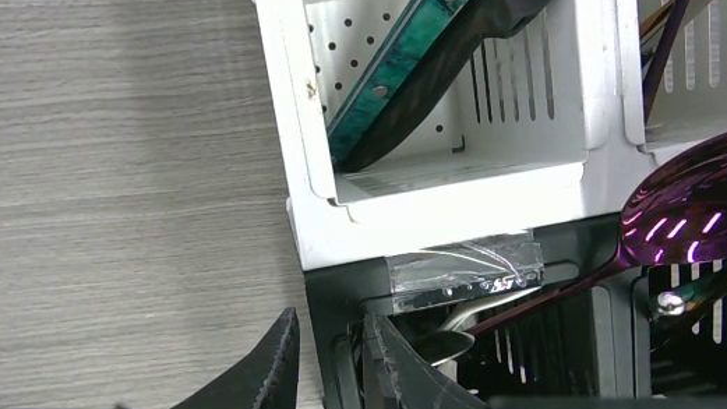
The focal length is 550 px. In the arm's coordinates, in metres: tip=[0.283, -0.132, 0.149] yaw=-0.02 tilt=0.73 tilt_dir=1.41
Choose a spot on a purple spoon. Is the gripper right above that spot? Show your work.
Purple spoon: at (716, 203)
Going straight down, the gripper lands at: (331, 313)
Offset right in the image ≈ 0.093 m
Offset up in the image ≈ 0.034 m
Image right, in the arm's axes = (cos(yaw), sin(yaw)) = (cos(-0.02), sin(-0.02)) = (1.000, -0.020)
Image up, in the arm's axes = (-sin(yaw), cos(yaw)) = (0.020, 1.000)
Move = offset right × image right + offset up × image up = 0.093 × (1.000, -0.020) + 0.034 × (0.020, 1.000) = (0.094, 0.032) m
New position = tip + move = (0.283, -0.132) + (0.094, 0.032) = (0.377, -0.100) m
Length of the move = √(0.094² + 0.032²) = 0.099 m
Lined up (within 0.02 m)? 0.099 ≥ 0.02, so no
